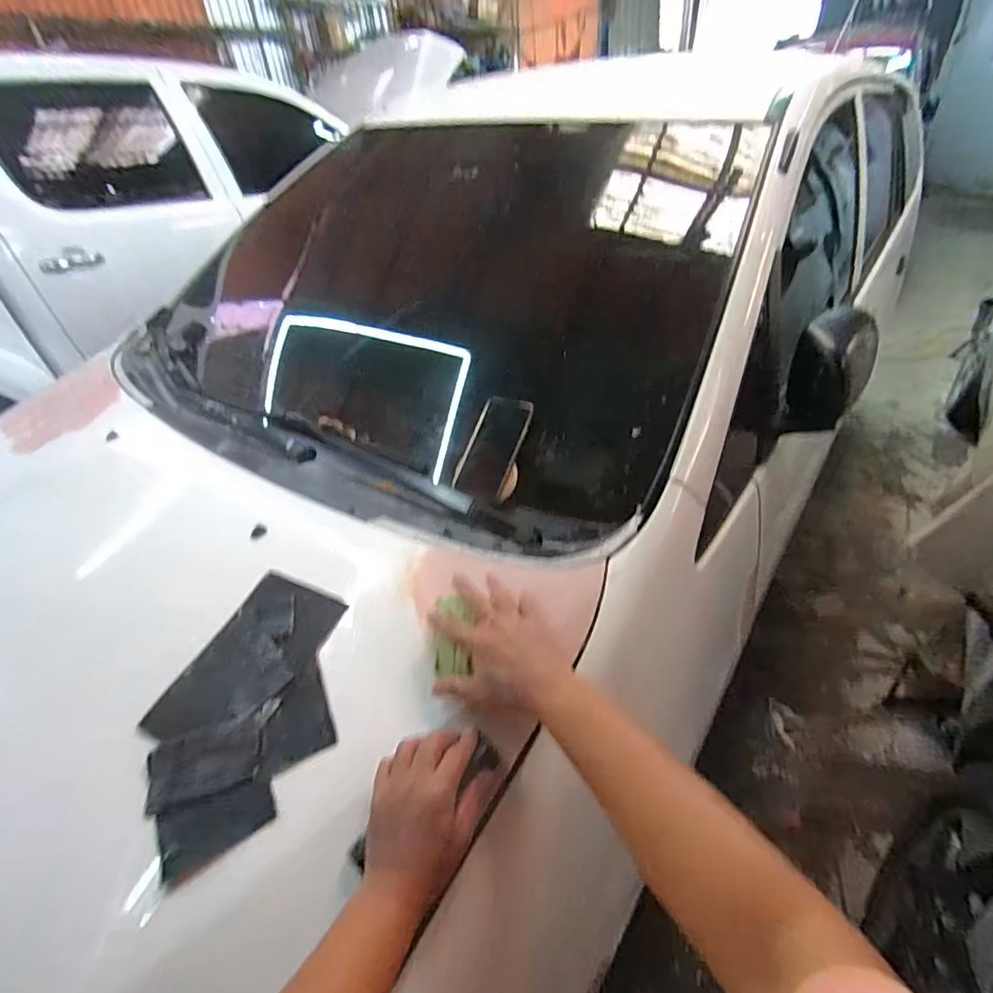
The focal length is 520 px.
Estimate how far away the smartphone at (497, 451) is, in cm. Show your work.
Edge pixels: (511, 398), (483, 504)
True size across the line of sight ~ 16.9 cm
Apparent size = sqrt((511 - 483)**2 + (504 - 398)**2) = 110 px
Depth = focal length * true size / apparent size = 520 * 16.9 / 110 = 79.9 cm
